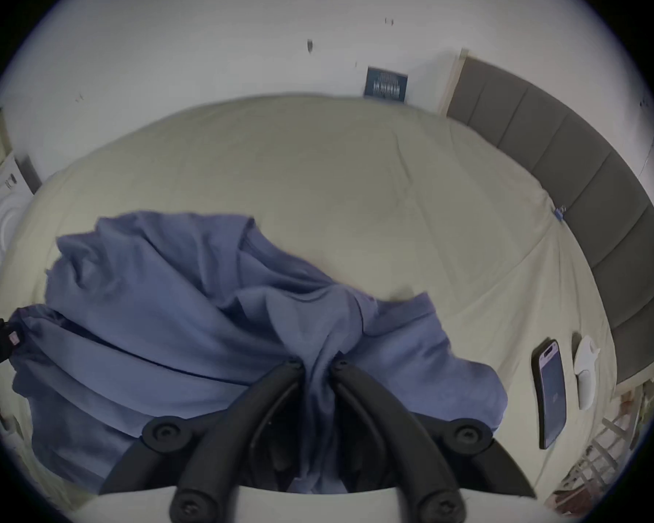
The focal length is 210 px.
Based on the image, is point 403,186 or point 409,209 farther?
point 403,186

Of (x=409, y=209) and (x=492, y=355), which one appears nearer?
(x=492, y=355)

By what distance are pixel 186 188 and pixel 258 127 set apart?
21.2 cm

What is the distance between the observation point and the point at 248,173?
252 mm

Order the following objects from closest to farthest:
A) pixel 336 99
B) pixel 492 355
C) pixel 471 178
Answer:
pixel 492 355
pixel 471 178
pixel 336 99

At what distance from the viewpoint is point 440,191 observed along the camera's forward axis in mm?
273

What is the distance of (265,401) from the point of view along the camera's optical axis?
6.1 cm

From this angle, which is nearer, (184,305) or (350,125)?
(184,305)

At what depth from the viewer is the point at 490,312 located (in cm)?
17.7

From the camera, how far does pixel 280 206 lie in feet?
0.730

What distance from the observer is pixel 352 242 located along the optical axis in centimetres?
20.5

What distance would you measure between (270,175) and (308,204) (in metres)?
0.077

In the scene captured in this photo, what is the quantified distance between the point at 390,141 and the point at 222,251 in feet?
1.194

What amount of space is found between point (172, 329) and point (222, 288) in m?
0.053

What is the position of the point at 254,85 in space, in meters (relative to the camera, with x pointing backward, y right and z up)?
(-0.527, -0.249, 0.621)

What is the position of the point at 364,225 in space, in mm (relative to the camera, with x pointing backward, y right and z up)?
(-218, 40, 38)

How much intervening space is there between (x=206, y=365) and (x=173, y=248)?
0.116m

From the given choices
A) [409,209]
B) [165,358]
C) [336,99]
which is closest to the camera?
[165,358]

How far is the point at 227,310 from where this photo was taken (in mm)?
140

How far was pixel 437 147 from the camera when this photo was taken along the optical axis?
1.217ft

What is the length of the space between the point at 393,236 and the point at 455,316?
0.342 ft

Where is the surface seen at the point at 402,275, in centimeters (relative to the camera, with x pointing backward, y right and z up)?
(-19.1, 7.3, -1.3)

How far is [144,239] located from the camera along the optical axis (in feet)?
0.515
